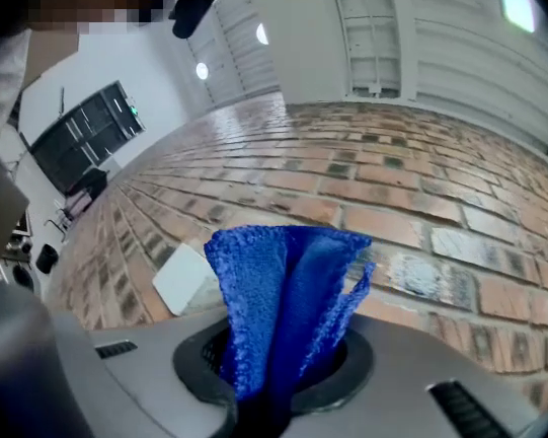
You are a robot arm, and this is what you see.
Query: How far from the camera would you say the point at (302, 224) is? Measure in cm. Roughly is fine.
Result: 21 centimetres
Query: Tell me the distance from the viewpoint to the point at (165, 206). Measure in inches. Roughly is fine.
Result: 16 inches
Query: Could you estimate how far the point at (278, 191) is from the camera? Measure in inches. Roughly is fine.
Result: 11 inches
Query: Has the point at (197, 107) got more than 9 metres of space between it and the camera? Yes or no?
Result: no
